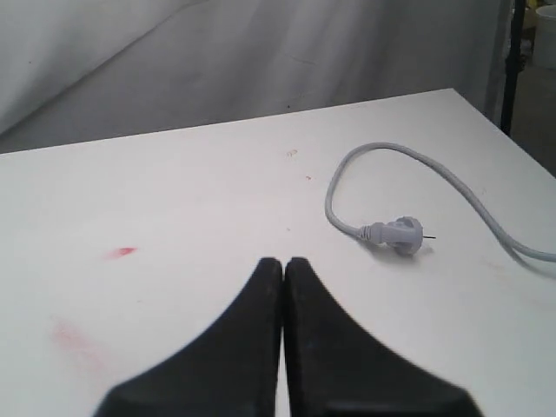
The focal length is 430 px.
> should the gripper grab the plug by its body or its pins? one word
Body
> does pixel (189, 37) sit closer to the lens than pixel (502, 381) does
No.
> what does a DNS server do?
It translates domain names into IP addresses so computers can find each other on a network.
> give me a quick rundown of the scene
A mostly bare white table has a grey power cable on its right side, ending in a plug. The dark tips of a gripper reach in from the bottom of the frame. Behind the table is a plain greyish backdrop.
> depth of pixel (199, 304)
Around 38.5 centimeters.
> Let me know the depth of the plug near (400, 233).
Around 38.0 centimeters.
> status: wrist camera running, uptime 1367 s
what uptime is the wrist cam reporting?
1367 s
> Depth to pixel (36, 360), please.
Around 35.7 centimeters.
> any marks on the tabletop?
Yes, there are a few faint reddish smudges on the white surface.
